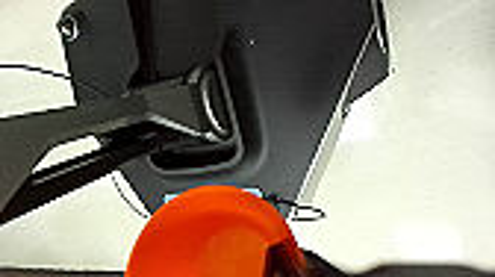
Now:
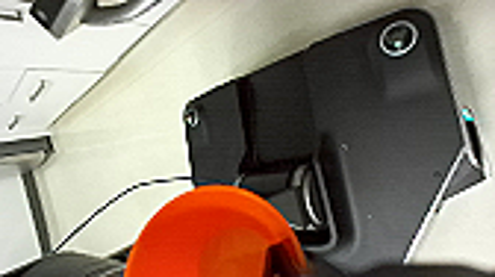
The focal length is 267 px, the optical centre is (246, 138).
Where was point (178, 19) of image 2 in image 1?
out of view
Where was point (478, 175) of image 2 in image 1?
[383, 69]
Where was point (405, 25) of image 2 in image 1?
out of view
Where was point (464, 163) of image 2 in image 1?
[372, 45]
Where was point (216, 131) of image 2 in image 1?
[102, 44]
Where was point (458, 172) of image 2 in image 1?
[366, 56]
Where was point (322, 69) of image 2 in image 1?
out of view
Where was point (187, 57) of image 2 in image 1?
out of view
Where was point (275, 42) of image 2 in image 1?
out of view
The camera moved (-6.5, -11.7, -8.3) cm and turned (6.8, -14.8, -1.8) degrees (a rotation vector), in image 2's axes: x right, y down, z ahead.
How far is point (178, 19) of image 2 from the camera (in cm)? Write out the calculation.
In image 1: out of view, so can't triangulate
Depth by eye: about 115.4 cm
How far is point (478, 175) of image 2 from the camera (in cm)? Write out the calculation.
In image 1: (383, 69)
Lens distortion: small
Without the rotation = (383, 69) rotated by (-6.8, 14.8, 1.8) degrees = (483, 98)
Parallax in y = 98 - 175 = -77 px
Pixels from centre = 98 - 138 = -40 px
Depth = (focal length * move down - pixels from centre * move ahead) / parallax = (267 * (-11.7) - (-40) * (-8.3)) / (-77) = (-3123.9 - 332) / (-77) = -3455.9 / (-77) = 44.9 cm
